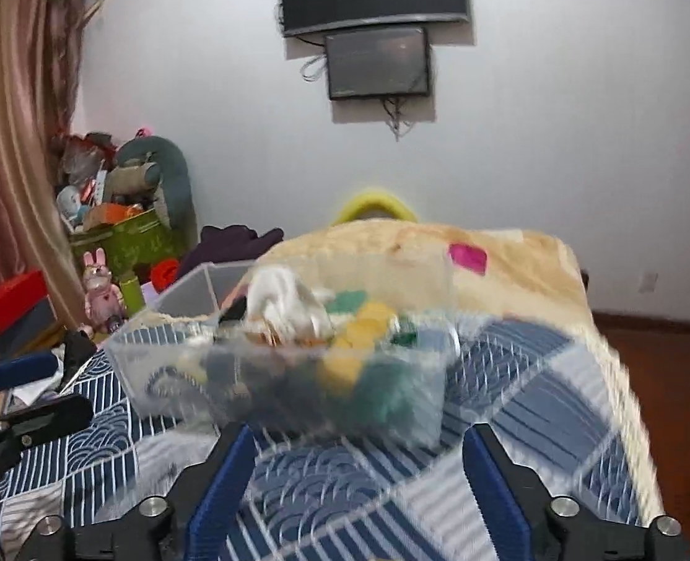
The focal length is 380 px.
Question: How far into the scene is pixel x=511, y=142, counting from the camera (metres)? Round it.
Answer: I'd estimate 1.34 metres.

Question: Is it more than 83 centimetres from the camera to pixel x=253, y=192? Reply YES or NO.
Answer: YES

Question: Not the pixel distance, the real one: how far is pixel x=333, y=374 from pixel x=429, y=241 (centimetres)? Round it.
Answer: Looks like 64 centimetres.

